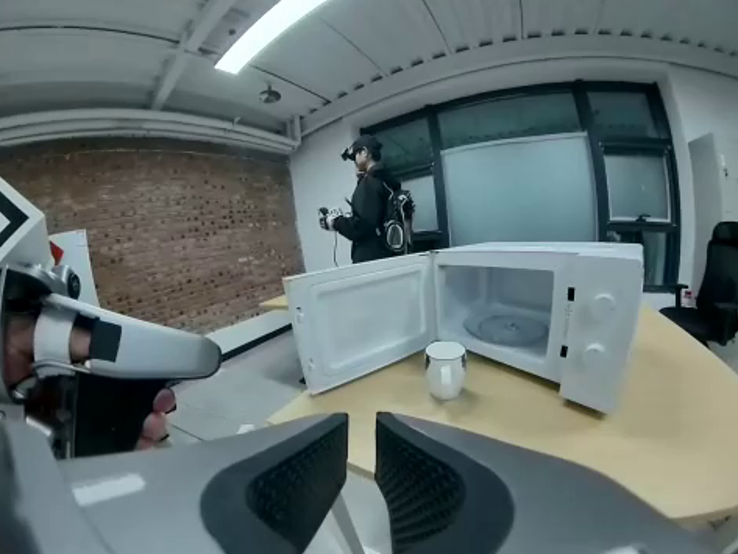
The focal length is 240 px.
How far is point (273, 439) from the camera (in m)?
0.08
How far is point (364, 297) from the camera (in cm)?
50.2
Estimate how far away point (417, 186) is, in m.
2.68
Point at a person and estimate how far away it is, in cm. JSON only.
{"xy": [373, 198], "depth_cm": 136.1}
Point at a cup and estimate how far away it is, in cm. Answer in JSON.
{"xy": [445, 369], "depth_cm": 38.2}
